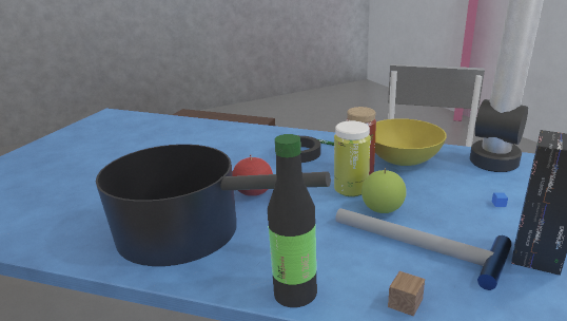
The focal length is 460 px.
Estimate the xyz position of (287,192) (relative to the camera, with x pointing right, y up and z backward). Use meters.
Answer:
(0.005, -0.038, -0.550)

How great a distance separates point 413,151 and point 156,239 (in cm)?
51.6

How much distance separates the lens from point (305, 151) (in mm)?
1016

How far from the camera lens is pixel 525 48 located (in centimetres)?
85.4

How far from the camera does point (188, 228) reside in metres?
0.694

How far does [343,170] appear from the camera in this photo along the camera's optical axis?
848 mm

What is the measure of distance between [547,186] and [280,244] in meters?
0.369

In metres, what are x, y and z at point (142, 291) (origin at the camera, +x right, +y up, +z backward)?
(-0.196, -0.186, -0.670)

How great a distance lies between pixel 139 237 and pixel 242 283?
16.5 cm

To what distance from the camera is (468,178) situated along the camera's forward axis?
2.991ft

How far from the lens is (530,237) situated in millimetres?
626

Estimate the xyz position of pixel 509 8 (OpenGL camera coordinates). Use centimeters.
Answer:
(43.5, 29.2, -85.8)

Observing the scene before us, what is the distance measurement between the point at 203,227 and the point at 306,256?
0.642 ft

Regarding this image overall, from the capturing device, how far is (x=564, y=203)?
1.916ft

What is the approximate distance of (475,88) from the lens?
78.83 inches

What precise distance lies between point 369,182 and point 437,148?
0.233m

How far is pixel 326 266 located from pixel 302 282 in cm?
9.8

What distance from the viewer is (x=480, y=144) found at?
0.983 m
